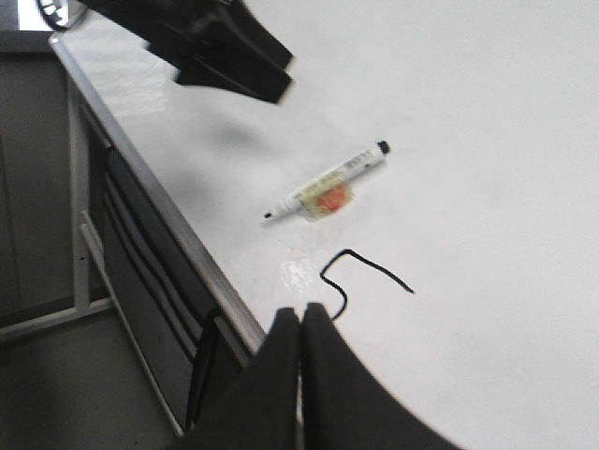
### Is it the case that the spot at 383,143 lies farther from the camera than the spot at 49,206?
No.

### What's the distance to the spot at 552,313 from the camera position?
About 315 millimeters.

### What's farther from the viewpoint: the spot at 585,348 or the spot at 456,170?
The spot at 456,170.

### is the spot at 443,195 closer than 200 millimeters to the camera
No.

